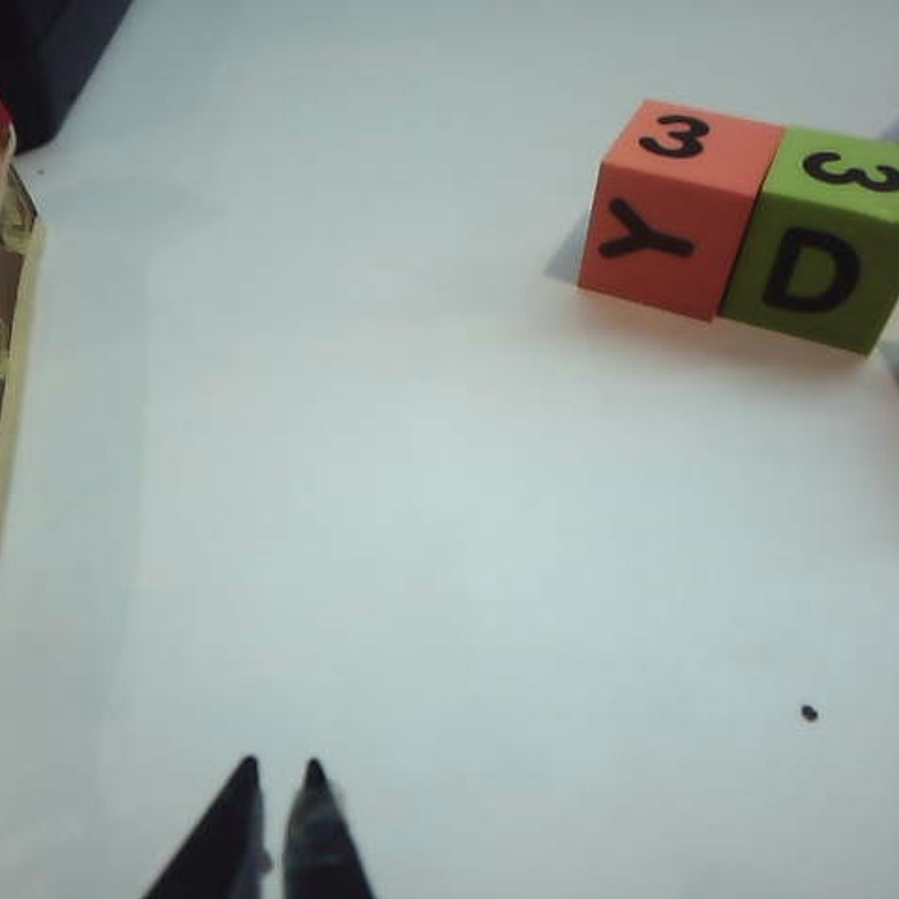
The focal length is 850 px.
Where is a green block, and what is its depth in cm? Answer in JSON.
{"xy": [840, 229], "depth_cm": 26.8}
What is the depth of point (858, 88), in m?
0.426
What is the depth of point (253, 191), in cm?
37.9
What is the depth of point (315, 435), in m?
0.276
